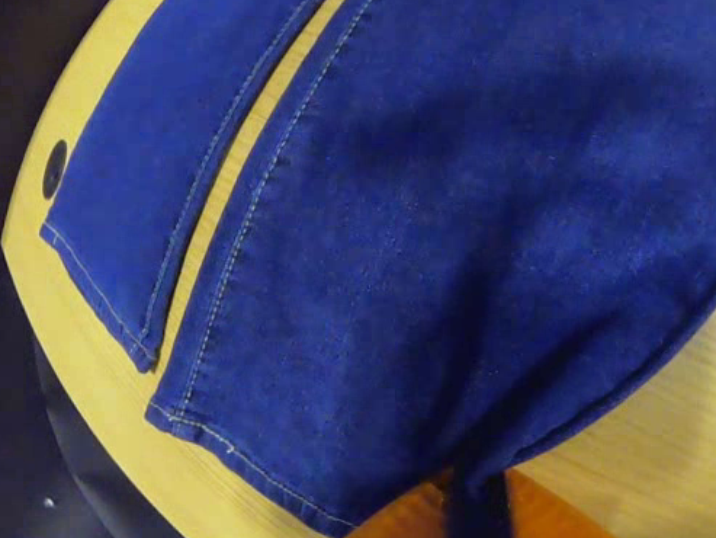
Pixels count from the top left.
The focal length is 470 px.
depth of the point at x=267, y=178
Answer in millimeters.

205 mm.

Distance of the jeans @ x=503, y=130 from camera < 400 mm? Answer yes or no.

Yes.

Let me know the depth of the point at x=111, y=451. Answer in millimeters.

263 mm.

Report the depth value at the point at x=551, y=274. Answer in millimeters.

134 mm.

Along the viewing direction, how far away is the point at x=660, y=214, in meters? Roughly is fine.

0.12 m.

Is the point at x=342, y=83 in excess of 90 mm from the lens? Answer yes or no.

Yes.

